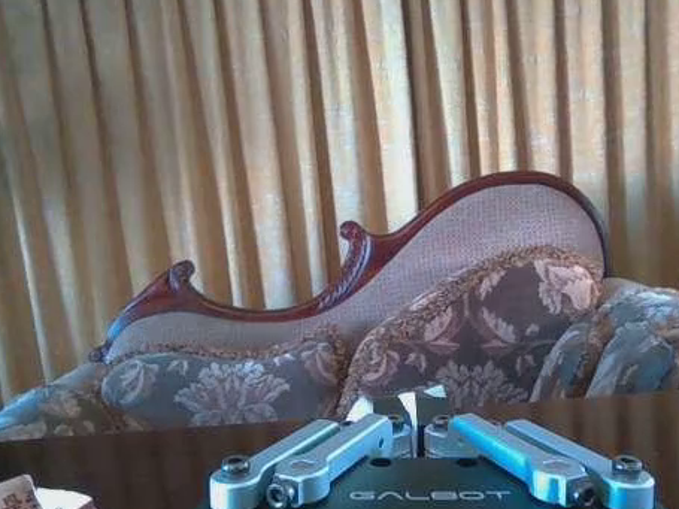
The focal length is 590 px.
Looking at this photo, what's the depth of pixel <49, 138>? (Unit: m) about 2.49m
Taking depth into account, what's the distance between pixel <599, 290> and pixel <30, 503>? (Unit: m) about 1.47m
Now find how far pixel <675, 327> is from pixel <91, 379>. (Unit: m) about 1.60m
How long would a straight line from pixel <502, 147> to pixel <127, 123> be? (Unit: m) about 1.53m
